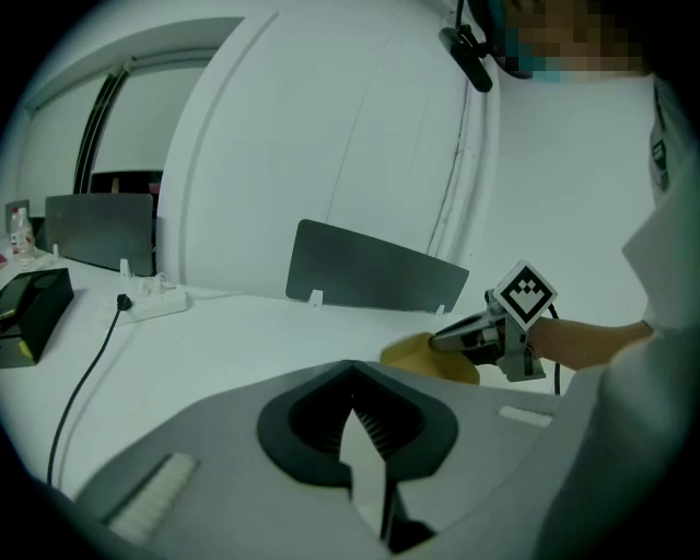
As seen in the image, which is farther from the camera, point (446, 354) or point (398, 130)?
point (398, 130)

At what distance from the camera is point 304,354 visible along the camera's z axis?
0.318 m

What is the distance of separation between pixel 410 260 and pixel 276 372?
20.65 inches

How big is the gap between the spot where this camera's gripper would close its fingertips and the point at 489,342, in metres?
0.205

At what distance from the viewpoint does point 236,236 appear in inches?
18.10

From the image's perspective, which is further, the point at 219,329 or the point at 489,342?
the point at 219,329

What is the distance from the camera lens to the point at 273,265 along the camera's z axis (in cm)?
53.4

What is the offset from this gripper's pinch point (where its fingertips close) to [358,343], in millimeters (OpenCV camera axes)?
(12, 110, 293)

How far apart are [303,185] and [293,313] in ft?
1.311

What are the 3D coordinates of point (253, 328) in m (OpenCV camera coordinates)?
(-0.221, 0.112, 0.337)

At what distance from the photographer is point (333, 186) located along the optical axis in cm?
51.1

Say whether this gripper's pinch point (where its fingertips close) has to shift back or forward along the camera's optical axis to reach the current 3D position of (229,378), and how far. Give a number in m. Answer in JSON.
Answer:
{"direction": "forward", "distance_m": 0.097}

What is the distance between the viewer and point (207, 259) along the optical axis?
17.55 inches

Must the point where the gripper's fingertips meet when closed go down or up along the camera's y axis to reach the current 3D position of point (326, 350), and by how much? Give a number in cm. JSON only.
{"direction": "down", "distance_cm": 10.5}

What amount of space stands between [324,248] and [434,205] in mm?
572

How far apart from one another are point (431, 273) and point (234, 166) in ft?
2.605

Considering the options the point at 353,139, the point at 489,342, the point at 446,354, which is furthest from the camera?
the point at 353,139

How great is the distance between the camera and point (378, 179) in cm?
55.5

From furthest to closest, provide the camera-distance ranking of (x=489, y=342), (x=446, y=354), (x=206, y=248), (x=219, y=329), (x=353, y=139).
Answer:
(x=353, y=139) > (x=206, y=248) > (x=219, y=329) > (x=446, y=354) > (x=489, y=342)

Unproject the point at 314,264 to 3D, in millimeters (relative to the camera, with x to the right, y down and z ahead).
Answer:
(-103, -44, 466)

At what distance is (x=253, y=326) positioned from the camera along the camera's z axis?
34.4 centimetres

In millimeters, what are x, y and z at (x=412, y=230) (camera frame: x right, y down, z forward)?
(273, -216, 682)

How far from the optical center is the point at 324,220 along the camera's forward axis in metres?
0.542

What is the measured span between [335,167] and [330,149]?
0.216 feet

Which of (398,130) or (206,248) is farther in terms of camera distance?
(398,130)

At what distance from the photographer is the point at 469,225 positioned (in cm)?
73.6

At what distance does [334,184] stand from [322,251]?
0.247m
